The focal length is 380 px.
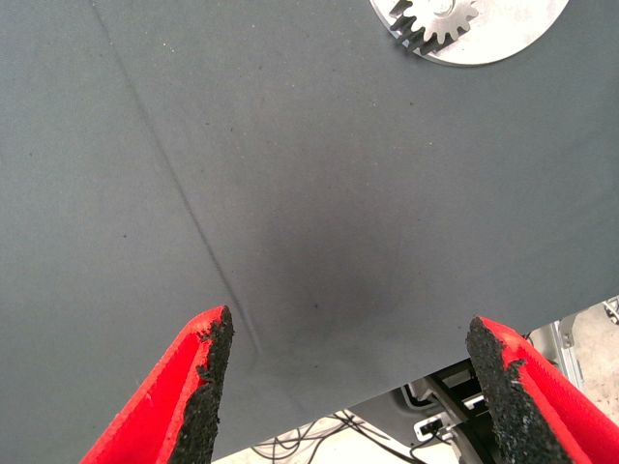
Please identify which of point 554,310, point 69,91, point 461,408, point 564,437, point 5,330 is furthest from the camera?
point 461,408

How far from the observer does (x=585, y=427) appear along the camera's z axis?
6.6cm

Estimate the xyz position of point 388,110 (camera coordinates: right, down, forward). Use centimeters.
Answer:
(4.5, -7.8, 23.5)

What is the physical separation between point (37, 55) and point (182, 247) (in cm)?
13.3

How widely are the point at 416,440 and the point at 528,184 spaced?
0.916 m

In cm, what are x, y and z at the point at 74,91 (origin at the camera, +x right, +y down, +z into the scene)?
(-13.8, -8.3, 21.3)

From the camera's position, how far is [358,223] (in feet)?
0.818

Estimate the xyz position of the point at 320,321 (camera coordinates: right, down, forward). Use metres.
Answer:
(0.003, 0.060, 0.262)

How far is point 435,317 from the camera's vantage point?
271 mm

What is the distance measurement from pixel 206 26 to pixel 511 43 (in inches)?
7.18

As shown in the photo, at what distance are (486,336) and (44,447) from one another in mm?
314

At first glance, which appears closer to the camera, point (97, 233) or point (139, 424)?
point (139, 424)

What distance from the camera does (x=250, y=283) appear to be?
0.250m

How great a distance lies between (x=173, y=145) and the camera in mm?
225

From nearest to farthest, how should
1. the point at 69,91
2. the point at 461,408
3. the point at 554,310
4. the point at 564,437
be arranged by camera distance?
the point at 564,437
the point at 69,91
the point at 554,310
the point at 461,408

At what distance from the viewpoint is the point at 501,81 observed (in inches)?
9.38

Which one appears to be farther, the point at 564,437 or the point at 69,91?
the point at 69,91

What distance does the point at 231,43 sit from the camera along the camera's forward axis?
0.710 feet

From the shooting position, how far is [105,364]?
252 mm

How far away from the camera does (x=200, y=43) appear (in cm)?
21.4

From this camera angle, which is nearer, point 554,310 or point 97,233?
point 97,233

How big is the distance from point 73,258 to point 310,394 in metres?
0.185

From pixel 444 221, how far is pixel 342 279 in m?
0.080
